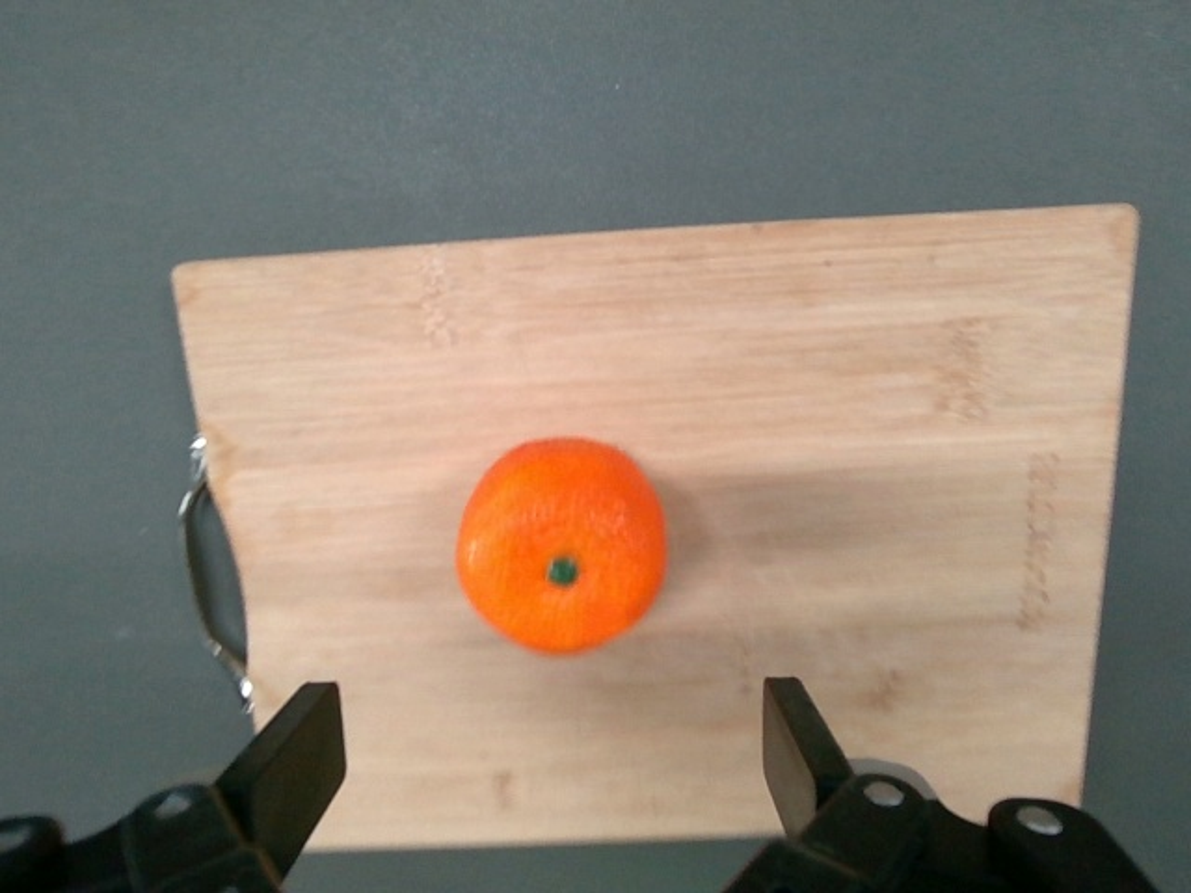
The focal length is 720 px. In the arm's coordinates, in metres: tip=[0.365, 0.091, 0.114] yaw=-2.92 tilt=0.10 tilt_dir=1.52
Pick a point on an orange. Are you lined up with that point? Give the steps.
Orange: pixel (561, 549)
Where the gripper would land: (572, 623)
Error right in the image ≈ -0.003 m
Error up in the image ≈ 0.024 m
Image right, in the arm's axes = (cos(yaw), sin(yaw)) = (cos(-2.92), sin(-2.92)) = (-0.976, -0.220)
Image up, in the arm's axes = (-sin(yaw), cos(yaw)) = (0.220, -0.976)
Move = error right × image right + error up × image up = -0.003 × (-0.976, -0.220) + 0.024 × (0.220, -0.976) = (0.008, -0.023) m
New position = tip + move = (0.365, 0.091) + (0.008, -0.023) = (0.373, 0.068) m
Distance to move = √(0.008² + (-0.023)²) = 0.024 m
Lined up (within 0.02 m)? 0.024 ≥ 0.02, so no
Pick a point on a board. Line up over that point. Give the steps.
Board: pixel (866, 408)
Where the gripper would land: (572, 623)
Error right in the image ≈ 0.103 m
Error up in the image ≈ 0.058 m
Image right, in the arm's axes = (cos(yaw), sin(yaw)) = (cos(-2.92), sin(-2.92)) = (-0.976, -0.220)
Image up, in the arm's axes = (-sin(yaw), cos(yaw)) = (0.220, -0.976)
Move = error right × image right + error up × image up = 0.103 × (-0.976, -0.220) + 0.058 × (0.220, -0.976) = (-0.088, -0.079) m
New position = tip + move = (0.365, 0.091) + (-0.088, -0.079) = (0.277, 0.012) m
Distance to move = √((-0.088)² + (-0.079)²) = 0.118 m
Already lined up (within 0.02 m)? 0.118 ≥ 0.02, so no
